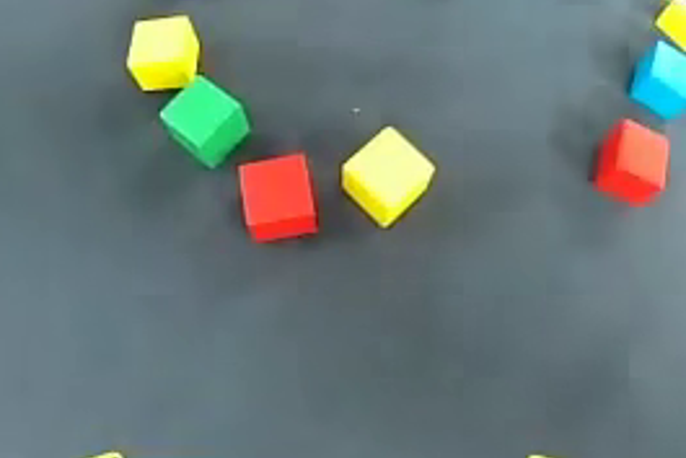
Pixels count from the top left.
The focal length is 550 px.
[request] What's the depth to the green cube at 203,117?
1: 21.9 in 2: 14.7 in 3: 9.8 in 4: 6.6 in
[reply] 3
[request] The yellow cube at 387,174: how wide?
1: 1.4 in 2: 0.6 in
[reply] 1
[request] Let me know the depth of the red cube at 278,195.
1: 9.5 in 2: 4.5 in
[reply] 1
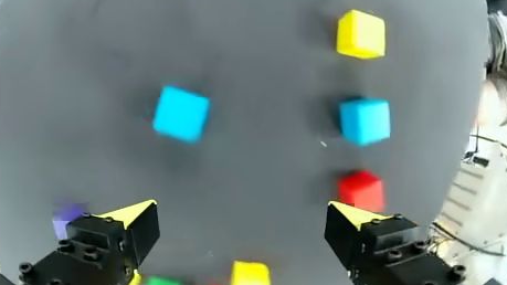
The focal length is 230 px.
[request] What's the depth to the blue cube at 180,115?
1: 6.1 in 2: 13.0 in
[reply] 1
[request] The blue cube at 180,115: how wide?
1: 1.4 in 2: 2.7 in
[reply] 1
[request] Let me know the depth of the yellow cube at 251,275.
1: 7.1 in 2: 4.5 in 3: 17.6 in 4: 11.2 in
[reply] 1
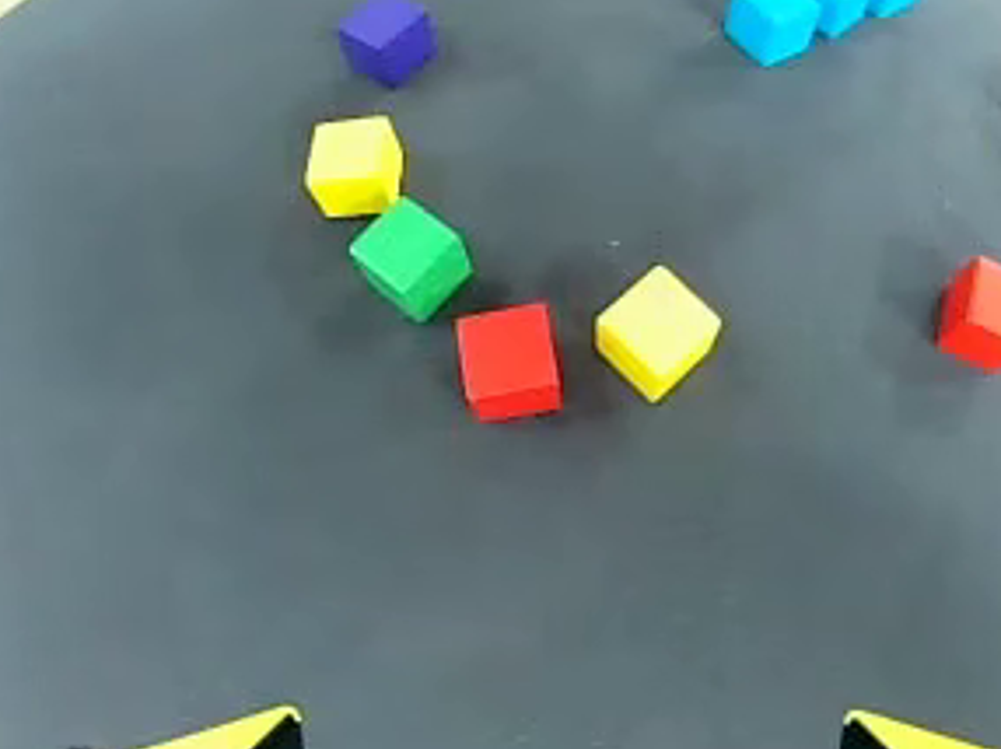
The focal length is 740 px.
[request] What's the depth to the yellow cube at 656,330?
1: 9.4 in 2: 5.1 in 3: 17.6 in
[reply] 1
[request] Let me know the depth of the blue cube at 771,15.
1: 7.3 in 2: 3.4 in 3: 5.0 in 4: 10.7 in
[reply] 4
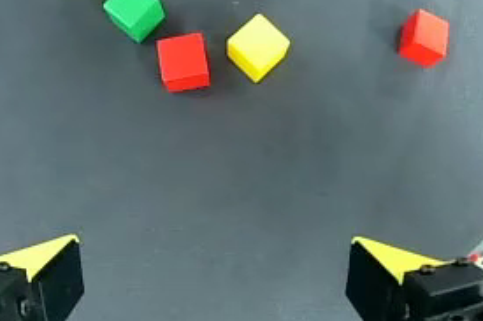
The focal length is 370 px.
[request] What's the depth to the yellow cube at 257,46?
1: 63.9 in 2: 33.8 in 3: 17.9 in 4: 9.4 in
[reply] 4
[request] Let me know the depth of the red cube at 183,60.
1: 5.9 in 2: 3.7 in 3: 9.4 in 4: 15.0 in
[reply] 3
